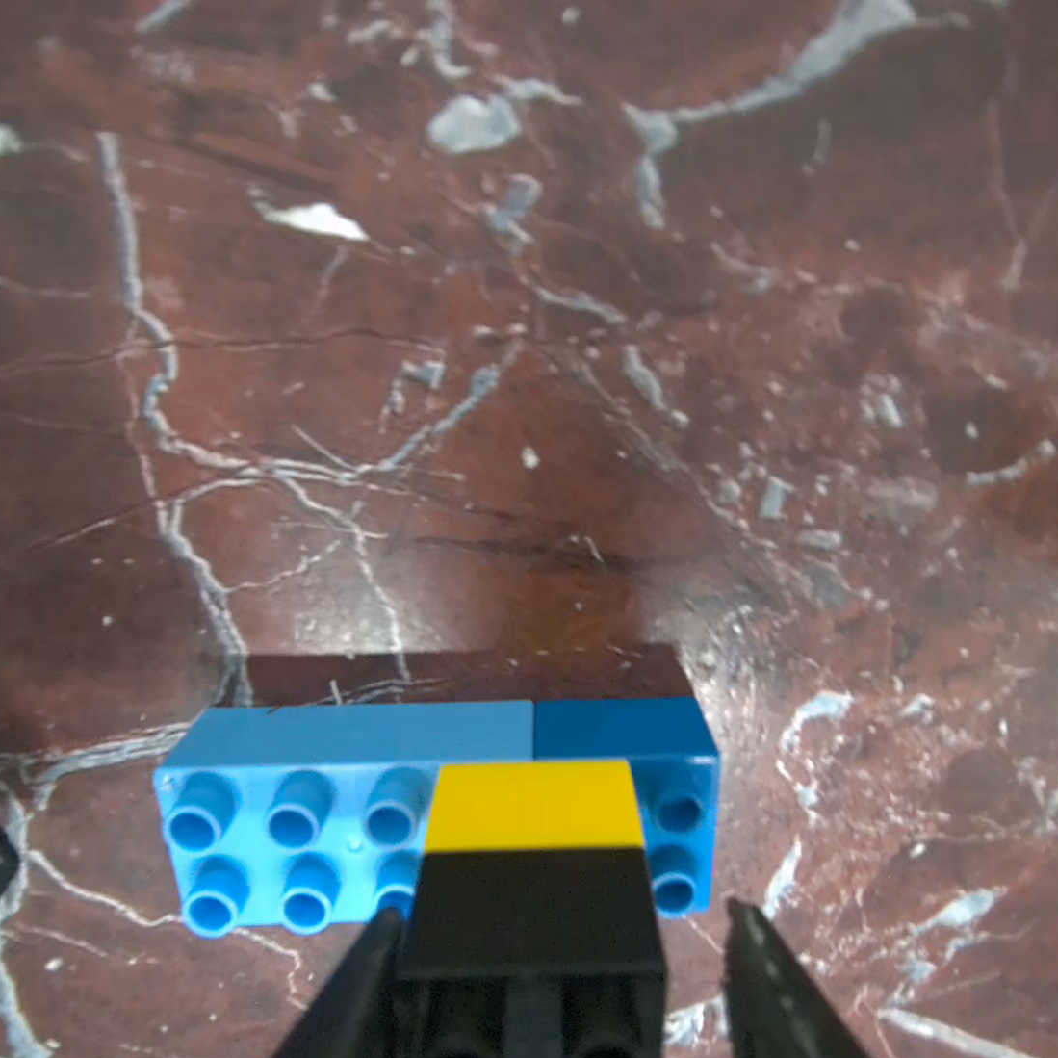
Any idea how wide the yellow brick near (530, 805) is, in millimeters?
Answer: 13 mm
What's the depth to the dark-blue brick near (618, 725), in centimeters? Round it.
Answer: 12 cm
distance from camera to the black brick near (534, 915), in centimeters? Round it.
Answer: 8 cm
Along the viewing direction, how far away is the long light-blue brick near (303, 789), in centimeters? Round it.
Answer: 11 cm
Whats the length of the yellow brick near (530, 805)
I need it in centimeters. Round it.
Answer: 3 cm
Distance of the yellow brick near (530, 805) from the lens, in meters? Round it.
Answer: 0.09 m
